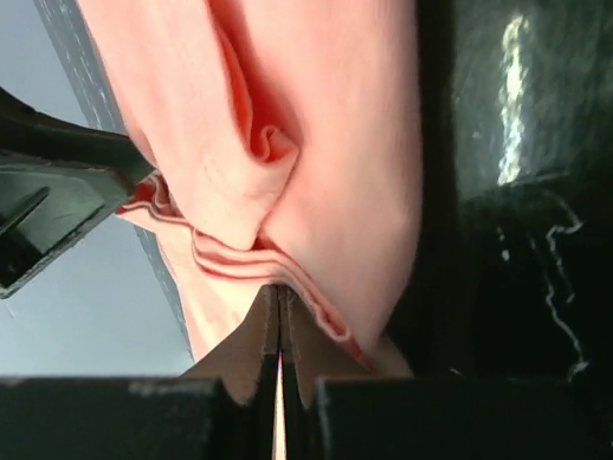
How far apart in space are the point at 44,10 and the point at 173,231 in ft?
1.324

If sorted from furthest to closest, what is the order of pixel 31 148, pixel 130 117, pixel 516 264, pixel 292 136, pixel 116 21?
pixel 31 148, pixel 130 117, pixel 116 21, pixel 292 136, pixel 516 264

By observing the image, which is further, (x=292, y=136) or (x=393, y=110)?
(x=292, y=136)

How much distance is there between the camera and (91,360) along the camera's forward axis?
2.493 ft

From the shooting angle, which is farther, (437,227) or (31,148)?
(31,148)

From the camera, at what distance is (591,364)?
0.224 ft

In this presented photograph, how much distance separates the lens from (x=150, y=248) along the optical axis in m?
0.621

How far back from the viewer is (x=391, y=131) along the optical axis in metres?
0.076

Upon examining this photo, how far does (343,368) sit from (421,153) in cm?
3.9

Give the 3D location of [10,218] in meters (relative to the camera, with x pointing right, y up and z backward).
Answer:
(-0.134, 0.005, -0.202)

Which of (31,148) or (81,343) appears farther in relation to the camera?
(81,343)

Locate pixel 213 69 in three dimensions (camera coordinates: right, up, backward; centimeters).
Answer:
(-2.1, 3.6, -10.3)

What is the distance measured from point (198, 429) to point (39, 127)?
0.227 m

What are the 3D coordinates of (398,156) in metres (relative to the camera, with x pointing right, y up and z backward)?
(0.015, 0.012, -0.077)

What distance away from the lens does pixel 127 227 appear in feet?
2.284

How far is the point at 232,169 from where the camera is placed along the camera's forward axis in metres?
0.112

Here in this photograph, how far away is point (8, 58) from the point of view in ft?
1.805

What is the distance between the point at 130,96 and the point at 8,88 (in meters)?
0.539

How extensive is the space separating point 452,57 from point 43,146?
0.690ft

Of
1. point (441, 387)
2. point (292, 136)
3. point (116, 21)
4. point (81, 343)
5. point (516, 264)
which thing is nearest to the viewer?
point (441, 387)

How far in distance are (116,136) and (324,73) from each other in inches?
6.17

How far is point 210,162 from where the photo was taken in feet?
0.400

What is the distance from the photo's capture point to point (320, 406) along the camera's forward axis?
3.4 centimetres
